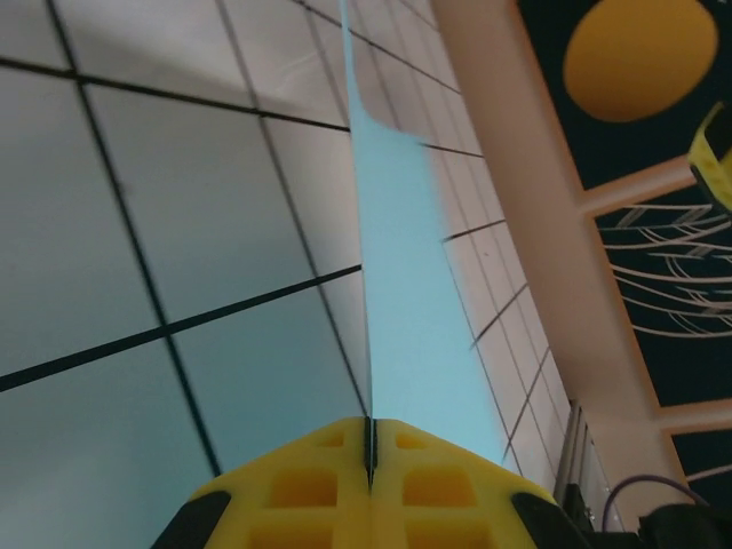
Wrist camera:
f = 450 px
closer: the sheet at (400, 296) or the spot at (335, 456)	The spot at (335, 456)
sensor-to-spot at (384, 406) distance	27.3 centimetres
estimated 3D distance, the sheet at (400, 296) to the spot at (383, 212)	6.8 centimetres
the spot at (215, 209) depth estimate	20.6 centimetres
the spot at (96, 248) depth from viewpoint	15.5 centimetres
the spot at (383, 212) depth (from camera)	35.0 centimetres
